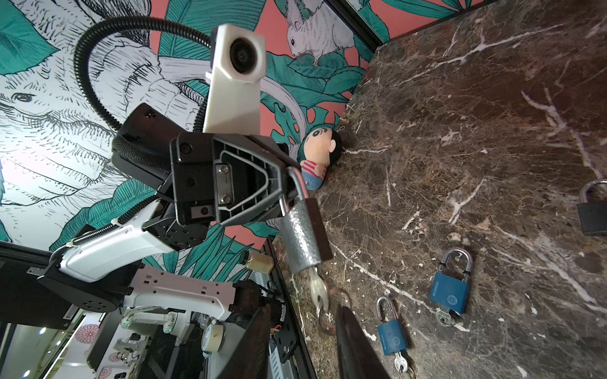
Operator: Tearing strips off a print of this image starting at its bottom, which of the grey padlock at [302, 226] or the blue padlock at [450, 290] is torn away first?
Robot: the blue padlock
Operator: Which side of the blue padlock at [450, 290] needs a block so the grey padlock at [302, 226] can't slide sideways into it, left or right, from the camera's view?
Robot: left
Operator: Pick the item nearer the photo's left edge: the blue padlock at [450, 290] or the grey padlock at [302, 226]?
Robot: the grey padlock
